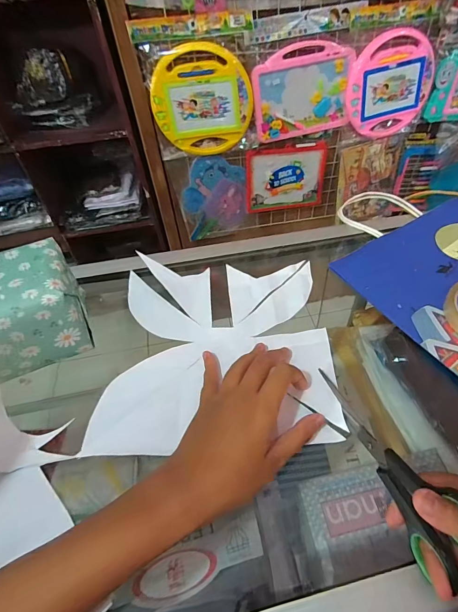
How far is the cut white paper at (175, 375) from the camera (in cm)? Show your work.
Edge pixels: (88, 422), (345, 422)
True size ~ 25.6 cm
Size in pixels = 345 - 88 = 257 px
Focal length ~ 340 px
Depth = focal length * true size / size in pixels = 340 * 25.6 / 257 = 33.9 cm
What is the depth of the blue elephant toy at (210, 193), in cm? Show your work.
Edge pixels: (205, 156), (205, 238)
True size ~ 28.9 cm
Size in pixels = 238 - 156 = 82 px
Depth = focal length * true size / size in pixels = 340 * 28.9 / 82 = 119.8 cm
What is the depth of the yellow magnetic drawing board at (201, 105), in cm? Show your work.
Edge pixels: (201, 40), (201, 156)
True size ~ 33.0 cm
Size in pixels = 156 - 40 = 116 px
Depth = focal length * true size / size in pixels = 340 * 33.0 / 116 = 96.7 cm
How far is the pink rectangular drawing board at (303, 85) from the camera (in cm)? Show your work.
Edge pixels: (251, 79), (347, 79)
True size ~ 28.6 cm
Size in pixels = 347 - 251 = 96 px
Depth = focal length * true size / size in pixels = 340 * 28.6 / 96 = 101.3 cm
